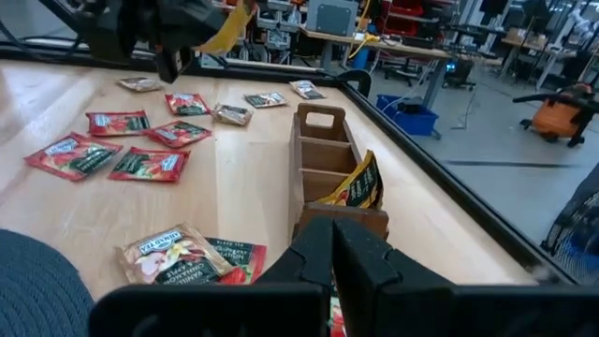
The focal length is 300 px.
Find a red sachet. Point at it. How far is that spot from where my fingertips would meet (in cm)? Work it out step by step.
Where the fingertips would meet: at (330, 221), depth ≈ 10.9 cm
Red sachet: at (153, 165), depth ≈ 34.7 cm
Forward = object depth − fingertip depth = 34.7 − 10.9 = 23.8 cm
Right of the fingertips ≈ -18.1 cm
Down from the fingertips ≈ -2.4 cm
Distance = √(forward² + right² + down²) = √(23.8² + (-18.1)² + (-2.4)²) = 30.0 cm
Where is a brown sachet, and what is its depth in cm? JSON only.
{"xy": [171, 257], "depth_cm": 23.5}
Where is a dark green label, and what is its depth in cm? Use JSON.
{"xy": [86, 164], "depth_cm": 32.6}
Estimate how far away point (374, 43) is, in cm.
229.9
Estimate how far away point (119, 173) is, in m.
0.330
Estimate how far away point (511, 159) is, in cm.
272.4
